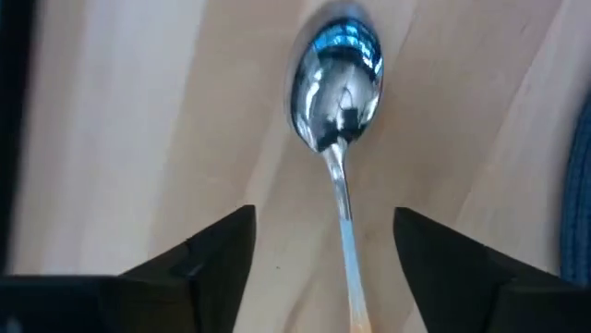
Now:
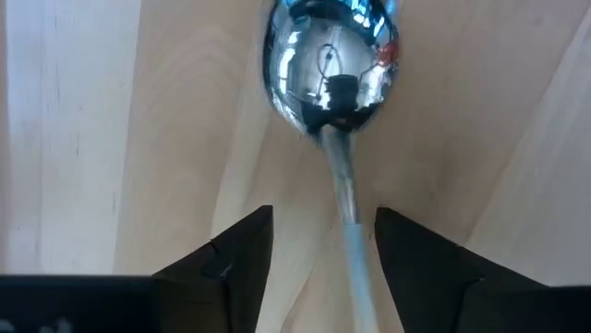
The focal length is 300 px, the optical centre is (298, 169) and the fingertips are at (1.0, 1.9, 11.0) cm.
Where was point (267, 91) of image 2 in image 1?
[292, 116]
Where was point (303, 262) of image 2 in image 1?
[307, 259]
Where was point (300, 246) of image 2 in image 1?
[306, 245]
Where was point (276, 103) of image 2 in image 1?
[300, 126]
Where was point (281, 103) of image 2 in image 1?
[304, 126]
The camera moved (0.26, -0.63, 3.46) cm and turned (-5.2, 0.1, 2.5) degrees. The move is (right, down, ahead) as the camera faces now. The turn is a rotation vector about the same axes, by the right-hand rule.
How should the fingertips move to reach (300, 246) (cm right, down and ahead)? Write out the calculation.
Match in image 1: (306, 245)
Lens distortion: small
Without the rotation = (306, 245) rotated by (5.2, -0.1, -2.5) degrees = (308, 216)
Disparity in y = 216 - 246 = -30 px
Pixels from centre = 216 - 169 = 47 px
Depth = (focal length × move down - pixels from centre × move ahead) / disparity = (300 × (-0.63) - 47 × 3.46) / (-30) = (-189 - 162.62) / (-30) = -351.62 / (-30) = 11.7 cm
Right of the camera = (x - centre x) × depth / focal length = (300 - 298) × 11.7 / 300 = 0.1 cm
Down from the camera = (y - centre y) × depth / focal length = (246 - 169) × 11.7 / 300 = 3.0 cm
Offset = (right, down, depth) - fingertips = (0.1, 3.0, 11.7) - (1.0, 1.9, 11.0) = (-0.9, 1.1, 0.7) cm
Between the fingers? maybe
